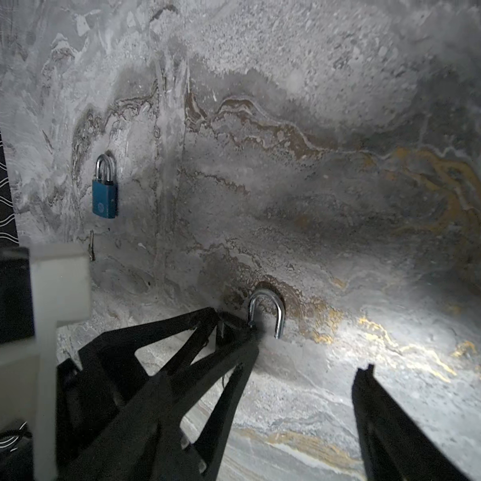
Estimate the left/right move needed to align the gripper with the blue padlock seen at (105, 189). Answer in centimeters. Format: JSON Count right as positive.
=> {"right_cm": -16.1}
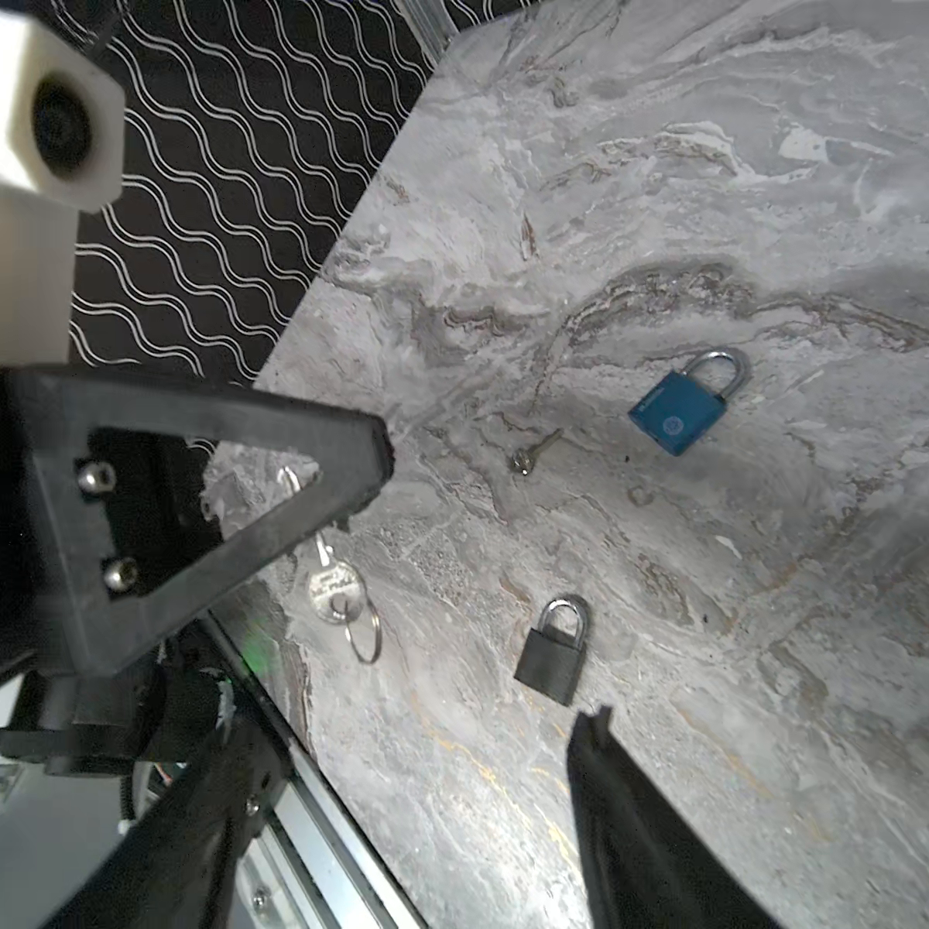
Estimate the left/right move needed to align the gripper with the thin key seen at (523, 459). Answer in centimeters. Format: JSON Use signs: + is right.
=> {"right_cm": 8.2}
